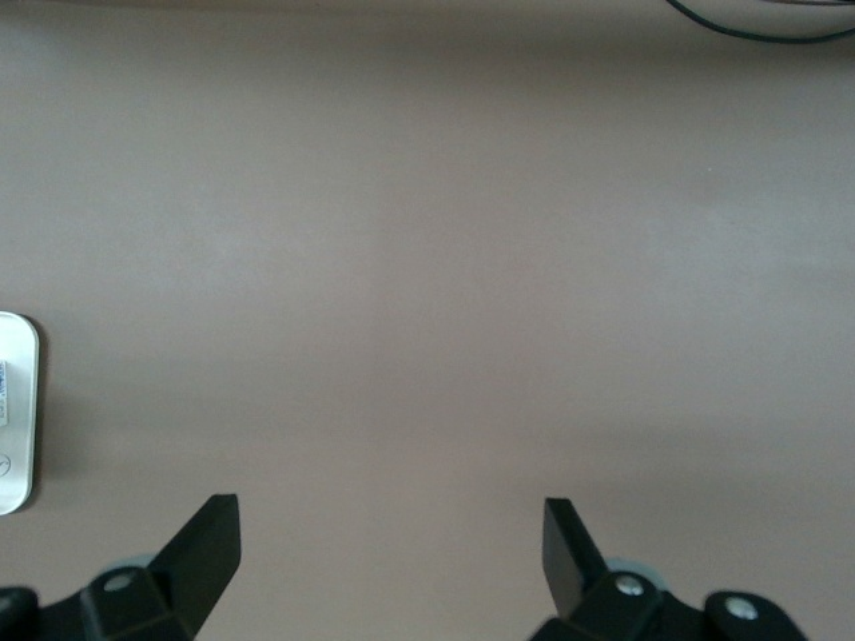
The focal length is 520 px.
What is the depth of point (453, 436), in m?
0.563
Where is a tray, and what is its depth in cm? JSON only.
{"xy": [12, 413], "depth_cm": 55.5}
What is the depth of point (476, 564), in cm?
56.6
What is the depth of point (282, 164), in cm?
55.7
